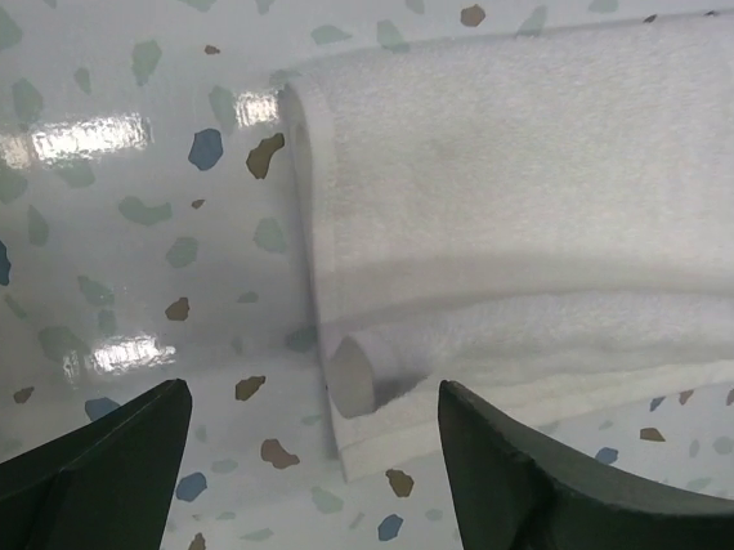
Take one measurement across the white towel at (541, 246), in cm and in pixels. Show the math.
Physical span ≈ 17.8 cm
Edges: (508, 39), (568, 414)
Span in pixels = √((568 − 508)² + (414 − 39)²) = 380 px
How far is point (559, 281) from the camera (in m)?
0.23
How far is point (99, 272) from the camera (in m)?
0.19
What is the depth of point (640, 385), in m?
0.26
